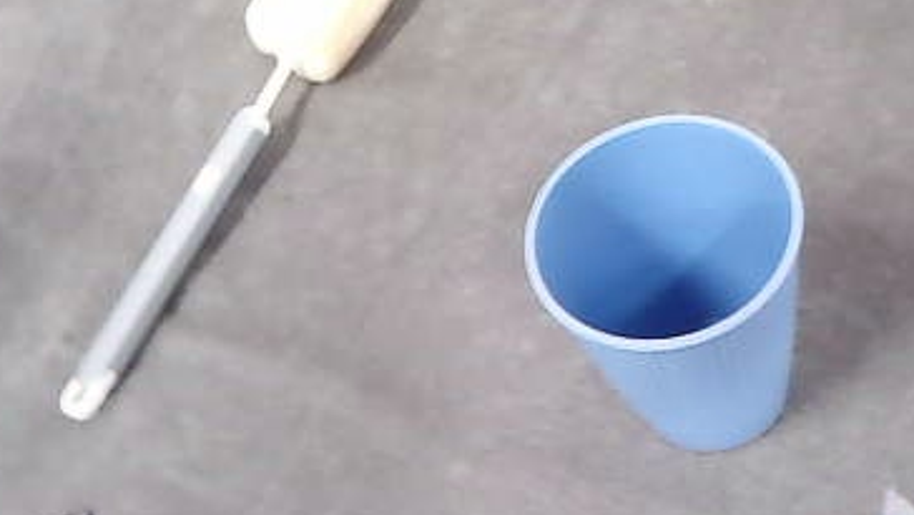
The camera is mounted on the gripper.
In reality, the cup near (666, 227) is 8 centimetres wide.
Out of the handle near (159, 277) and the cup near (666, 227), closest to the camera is the cup.
